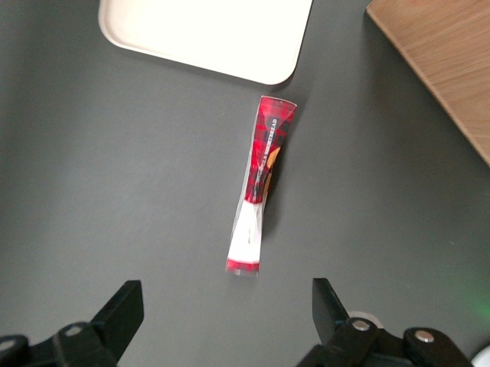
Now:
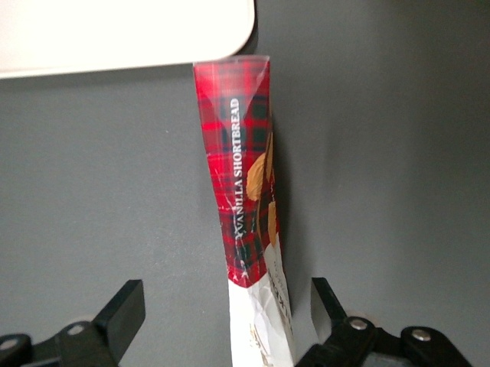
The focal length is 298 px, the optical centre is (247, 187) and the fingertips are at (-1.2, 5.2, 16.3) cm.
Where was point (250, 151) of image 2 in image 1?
[274, 144]
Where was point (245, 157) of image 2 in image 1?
[271, 146]
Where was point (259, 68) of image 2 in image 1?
[290, 108]
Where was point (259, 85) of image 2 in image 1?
[288, 116]
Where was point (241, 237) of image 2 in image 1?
[258, 182]
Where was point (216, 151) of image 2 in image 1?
[259, 139]
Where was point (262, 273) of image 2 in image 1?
[260, 201]
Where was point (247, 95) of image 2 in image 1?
[281, 119]
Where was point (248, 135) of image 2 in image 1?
[276, 137]
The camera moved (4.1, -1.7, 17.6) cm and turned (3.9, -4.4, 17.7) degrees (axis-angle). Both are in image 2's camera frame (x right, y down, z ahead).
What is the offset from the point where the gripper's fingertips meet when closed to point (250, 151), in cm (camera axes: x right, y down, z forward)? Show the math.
Same point in image 1: (274, 144)
Lens distortion: small
With the camera's turn undone = (274, 144) rotated by (-3.9, 4.4, -17.7) degrees = (285, 154)
Disparity in x = 285 - 250 = 35 px
Pixels from centre = 285 - 247 = 38 px
Depth = (focal length × move right - pixels from centre × move ahead) / disparity = (298 × 4.1 - 38 × 17.6) / 35 = (1221.8 - 668.8) / 35 = 553 / 35 = 15.8 cm
Right of the camera = (x - centre x) × depth / focal length = (250 - 247) × 15.8 / 298 = 0.2 cm
Down from the camera = (y - centre y) × depth / focal length = (151 - 187) × 15.8 / 298 = -1.9 cm
From the fingertips = (right, down, depth) - fingertips = (0.2, -1.9, 15.8) - (-1.2, 5.2, 16.3) = (1.4, -7.1, -0.5) cm
Between the fingers? no
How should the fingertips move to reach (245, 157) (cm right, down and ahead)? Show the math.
Same point in image 1: (271, 146)
Lens distortion: small
With the camera's turn undone = (271, 146) rotated by (-3.9, 4.4, -17.7) degrees = (283, 157)
Disparity in x = 283 - 245 = 38 px
Pixels from centre = 283 - 247 = 36 px
Depth = (focal length × move right - pixels from centre × move ahead) / disparity = (298 × 4.1 - 36 × 17.6) / 38 = (1221.8 - 633.6) / 38 = 588.2 / 38 = 15.5 cm
Right of the camera = (x - centre x) × depth / focal length = (245 - 247) × 15.5 / 298 = -0.1 cm
Down from the camera = (y - centre y) × depth / focal length = (157 - 187) × 15.5 / 298 = -1.6 cm
From the fingertips = (right, down, depth) - fingertips = (-0.1, -1.6, 15.5) - (-1.2, 5.2, 16.3) = (1.1, -6.8, -0.8) cm
Between the fingers? no
